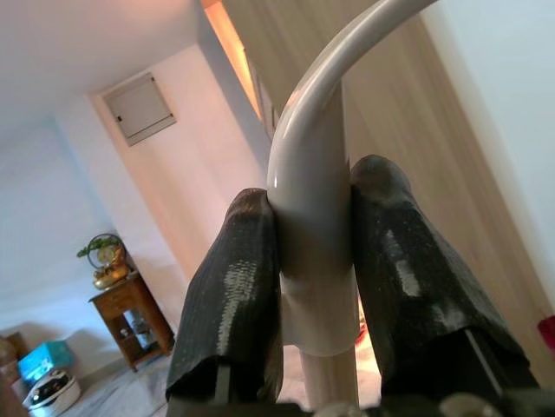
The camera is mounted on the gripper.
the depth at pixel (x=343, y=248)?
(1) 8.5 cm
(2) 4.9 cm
1
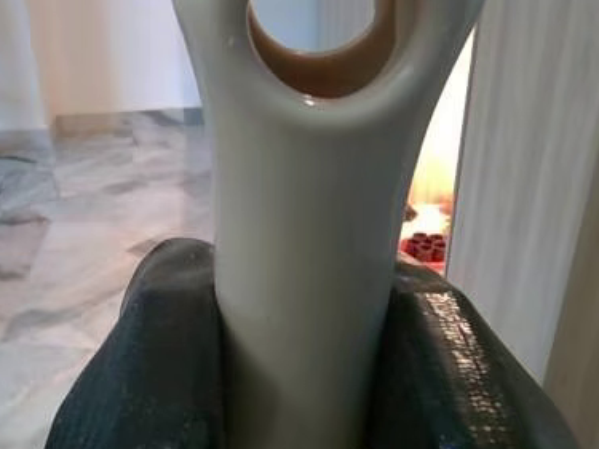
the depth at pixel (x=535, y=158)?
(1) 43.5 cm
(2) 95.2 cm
2
